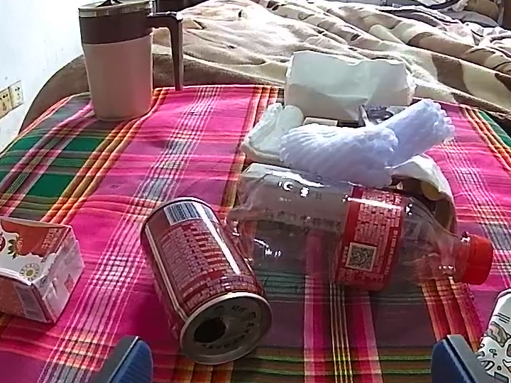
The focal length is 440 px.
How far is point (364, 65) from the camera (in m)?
0.458
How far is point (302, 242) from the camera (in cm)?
26.5
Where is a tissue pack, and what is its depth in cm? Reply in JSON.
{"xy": [346, 81], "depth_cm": 44.7}
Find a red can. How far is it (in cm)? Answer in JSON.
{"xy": [206, 280], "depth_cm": 19.8}
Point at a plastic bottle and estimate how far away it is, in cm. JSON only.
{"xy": [353, 230], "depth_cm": 23.4}
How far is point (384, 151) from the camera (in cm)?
25.1
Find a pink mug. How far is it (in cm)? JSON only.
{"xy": [121, 60], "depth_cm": 42.7}
